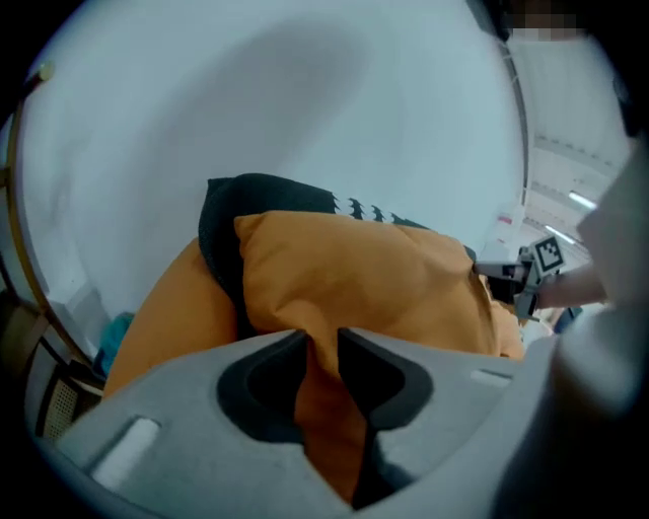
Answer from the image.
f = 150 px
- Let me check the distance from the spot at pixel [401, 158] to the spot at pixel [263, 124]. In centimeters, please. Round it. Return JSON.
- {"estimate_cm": 34}
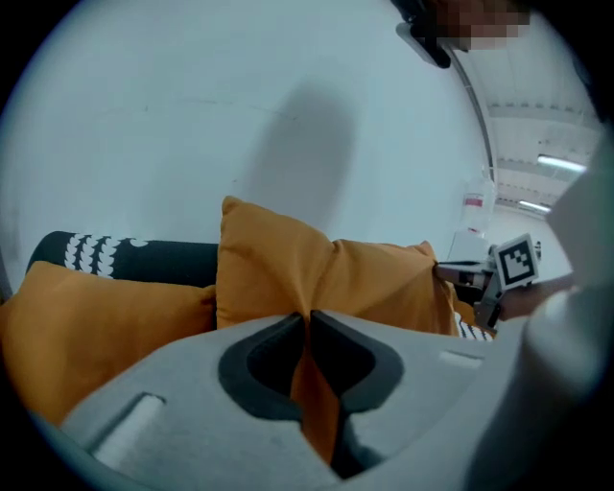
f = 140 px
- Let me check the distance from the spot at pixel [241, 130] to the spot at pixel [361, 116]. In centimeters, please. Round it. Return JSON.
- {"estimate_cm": 34}
